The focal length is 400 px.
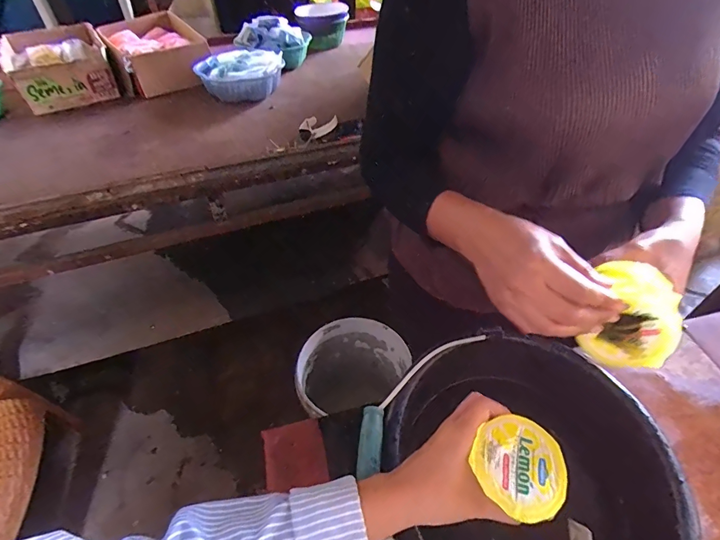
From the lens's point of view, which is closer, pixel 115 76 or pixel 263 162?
pixel 263 162

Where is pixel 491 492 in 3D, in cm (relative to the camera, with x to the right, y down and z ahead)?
(10.0, 16.9, 30.7)

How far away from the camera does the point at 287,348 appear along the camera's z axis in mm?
1439

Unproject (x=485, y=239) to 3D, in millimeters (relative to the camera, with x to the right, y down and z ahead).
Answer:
(122, -30, 393)

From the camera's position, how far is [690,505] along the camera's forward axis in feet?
1.126

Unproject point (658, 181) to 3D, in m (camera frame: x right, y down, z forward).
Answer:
(0.355, -0.105, 0.481)

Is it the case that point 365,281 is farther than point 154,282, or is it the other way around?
point 365,281

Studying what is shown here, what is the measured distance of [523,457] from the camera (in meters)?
0.327

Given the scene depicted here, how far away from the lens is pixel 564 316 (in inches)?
13.33

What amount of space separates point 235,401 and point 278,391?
0.473 ft

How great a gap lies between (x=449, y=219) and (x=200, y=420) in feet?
3.892

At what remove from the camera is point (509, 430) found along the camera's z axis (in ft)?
1.108

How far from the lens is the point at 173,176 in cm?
93.0

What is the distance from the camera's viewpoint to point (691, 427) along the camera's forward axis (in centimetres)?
62.1

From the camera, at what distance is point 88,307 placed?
1191mm

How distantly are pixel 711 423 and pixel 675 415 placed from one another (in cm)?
5.2

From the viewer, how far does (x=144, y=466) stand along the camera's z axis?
122.3cm

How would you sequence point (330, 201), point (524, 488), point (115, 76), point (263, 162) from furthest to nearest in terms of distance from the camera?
point (115, 76)
point (330, 201)
point (263, 162)
point (524, 488)

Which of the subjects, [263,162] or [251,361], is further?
[251,361]

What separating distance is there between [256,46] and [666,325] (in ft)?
4.965

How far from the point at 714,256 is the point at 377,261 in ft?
5.398

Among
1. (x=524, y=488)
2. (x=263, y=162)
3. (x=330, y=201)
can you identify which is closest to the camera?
(x=524, y=488)

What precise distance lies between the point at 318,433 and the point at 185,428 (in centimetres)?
87.0
